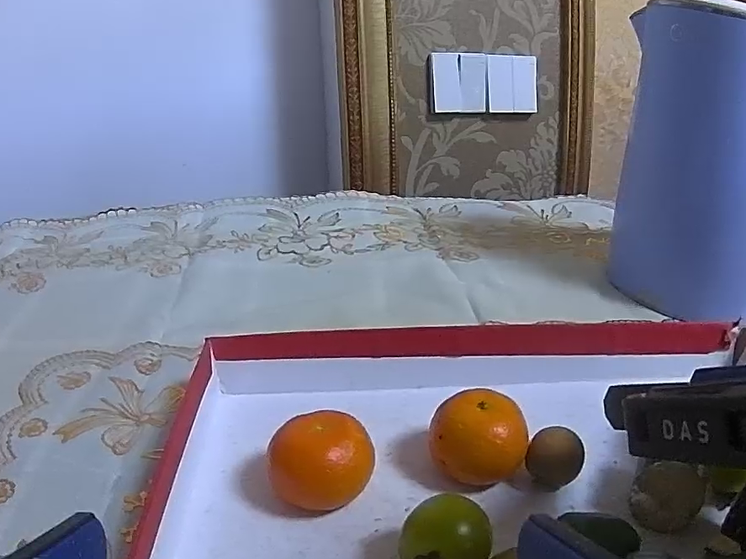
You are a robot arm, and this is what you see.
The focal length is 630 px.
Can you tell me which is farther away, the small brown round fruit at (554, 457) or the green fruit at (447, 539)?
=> The small brown round fruit.
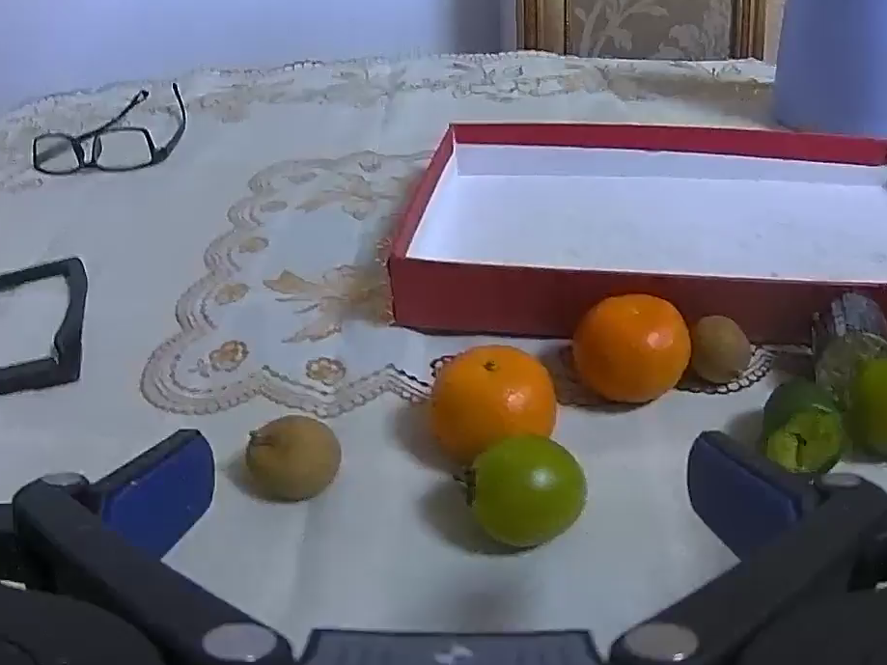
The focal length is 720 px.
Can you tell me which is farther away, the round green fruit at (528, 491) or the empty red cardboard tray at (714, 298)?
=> The empty red cardboard tray.
